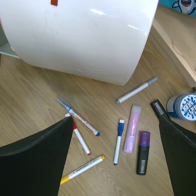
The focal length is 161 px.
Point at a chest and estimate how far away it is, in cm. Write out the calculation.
Location: (80, 36)
Opposite edges: (9, 42), (146, 42)
Span in pixels = 146 - 9 = 137 px
Real span ≈ 17.1 cm
Depth = focal length × real span / span in pixels = 161 × 17.1 / 137 = 20.1 cm
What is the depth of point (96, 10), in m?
0.17
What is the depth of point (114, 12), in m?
0.17
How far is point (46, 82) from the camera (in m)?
0.39
